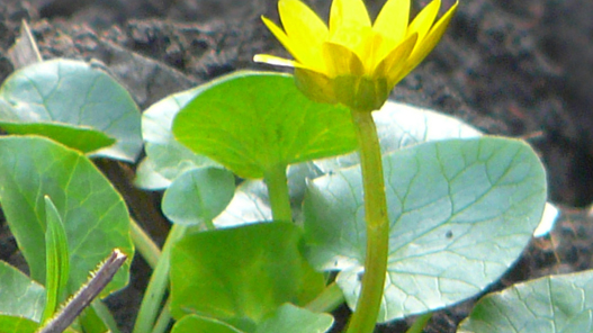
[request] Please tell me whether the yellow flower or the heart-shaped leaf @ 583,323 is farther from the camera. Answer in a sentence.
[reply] As for the yellow flower and the heart-shaped leaf @ 583,323, the farther away is the heart-shaped leaf.
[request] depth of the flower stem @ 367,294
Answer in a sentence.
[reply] From the lens, the flower stem @ 367,294 is about 244 millimetres away.
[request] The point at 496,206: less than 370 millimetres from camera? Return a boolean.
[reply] true
